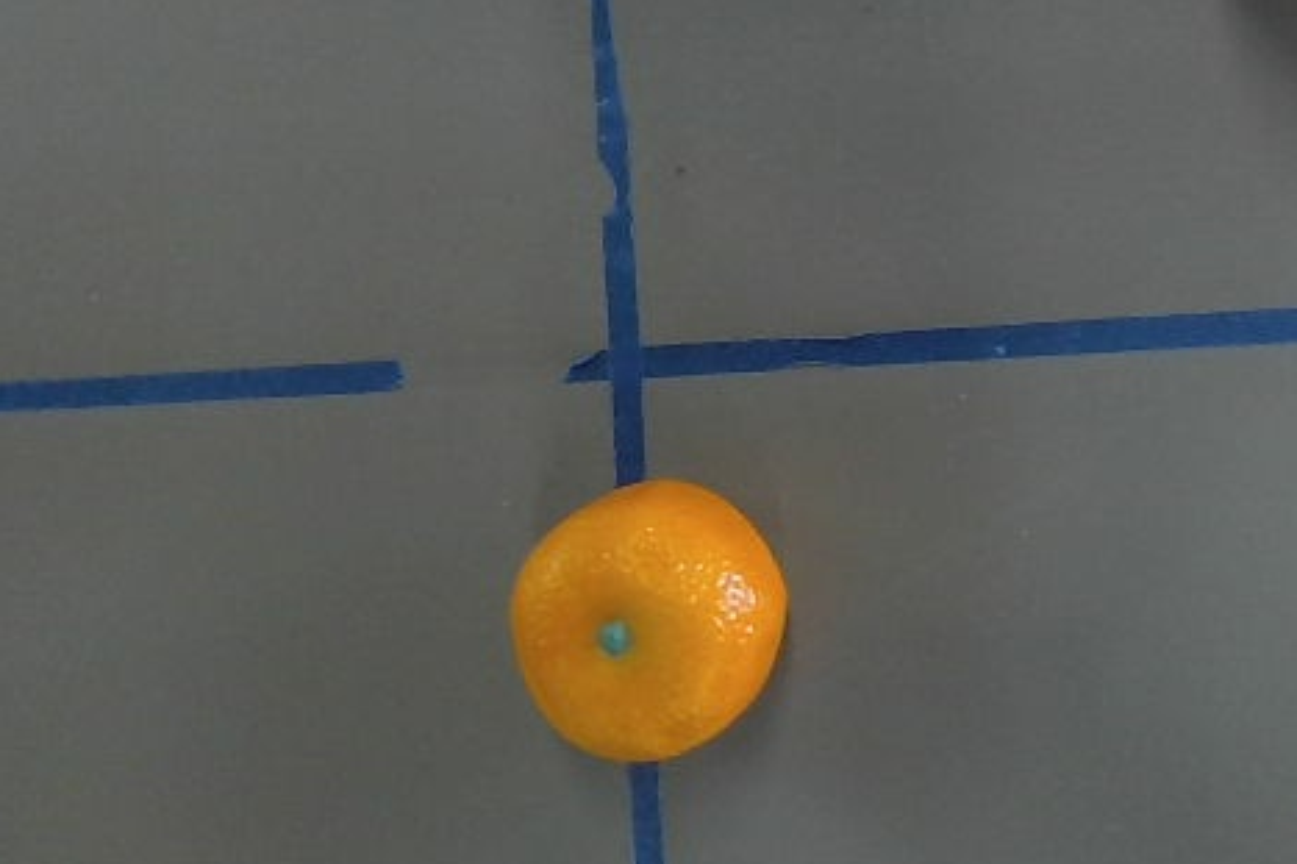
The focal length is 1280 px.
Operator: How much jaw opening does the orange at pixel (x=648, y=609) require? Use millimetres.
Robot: My estimate is 72 millimetres.
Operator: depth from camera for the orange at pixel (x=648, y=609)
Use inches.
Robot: The orange at pixel (x=648, y=609) sits about 13.1 inches away.
